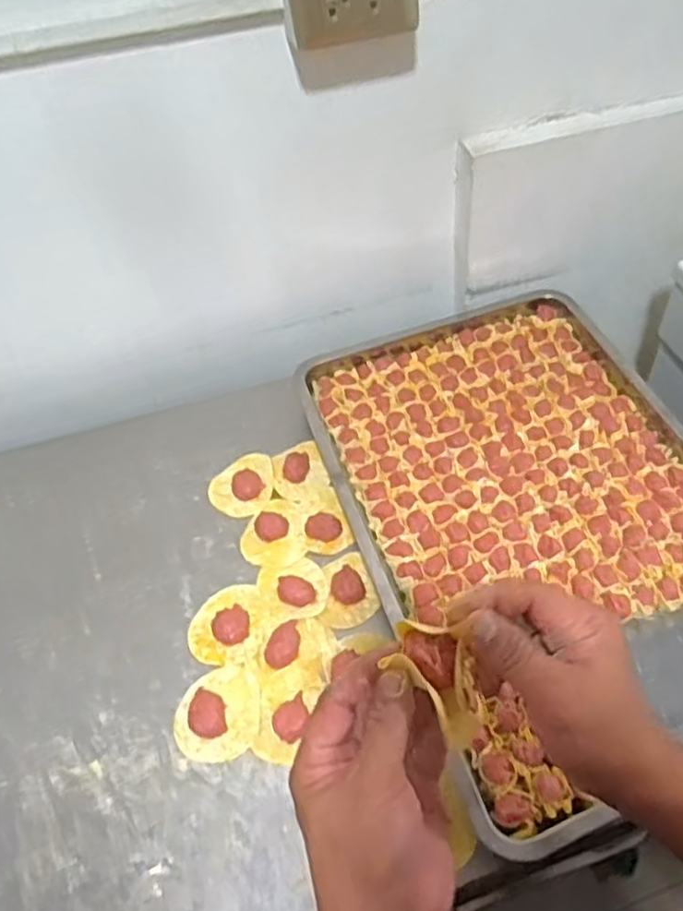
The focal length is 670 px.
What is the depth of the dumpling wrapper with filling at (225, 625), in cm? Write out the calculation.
Edge pixels: (225, 588), (225, 664)
True span ≈ 7.6 cm
Span in pixels = 664 - 588 = 76 px
Depth = focal length · true span / span in pixels = 670 · 7.6 / 76 = 67.0 cm
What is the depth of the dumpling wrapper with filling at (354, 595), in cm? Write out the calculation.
Edge pixels: (350, 552), (350, 629)
True span ≈ 8.0 cm
Span in pixels = 629 - 552 = 77 px
Depth = focal length · true span / span in pixels = 670 · 8.0 / 77 = 69.6 cm
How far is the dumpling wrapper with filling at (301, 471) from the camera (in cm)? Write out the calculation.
Edge pixels: (303, 442), (303, 502)
True span ≈ 7.1 cm
Span in pixels = 502 - 442 = 60 px
Depth = focal length · true span / span in pixels = 670 · 7.1 / 60 = 79.3 cm
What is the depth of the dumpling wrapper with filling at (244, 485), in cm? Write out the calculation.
Edge pixels: (207, 488), (274, 488)
True span ≈ 7.7 cm
Span in pixels = 274 - 207 = 67 px
Depth = focal length · true span / span in pixels = 670 · 7.7 / 67 = 77.0 cm
